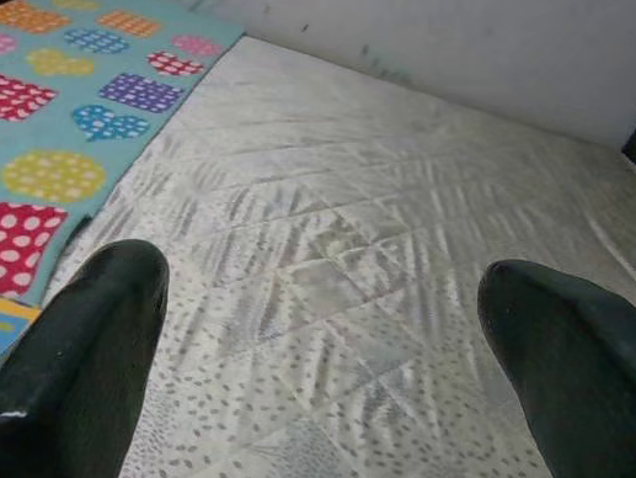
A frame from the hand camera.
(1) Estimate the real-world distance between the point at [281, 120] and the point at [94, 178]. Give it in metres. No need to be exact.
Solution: Best guess: 0.46 metres.
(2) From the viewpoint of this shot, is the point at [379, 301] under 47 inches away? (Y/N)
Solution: Y
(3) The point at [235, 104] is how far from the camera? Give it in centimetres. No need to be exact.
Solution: About 105 centimetres.
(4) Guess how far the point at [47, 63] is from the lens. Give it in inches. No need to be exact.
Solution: It's about 37 inches away.
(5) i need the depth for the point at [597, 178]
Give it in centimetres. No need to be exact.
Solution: Maybe 134 centimetres.
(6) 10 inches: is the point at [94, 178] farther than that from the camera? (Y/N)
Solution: Y
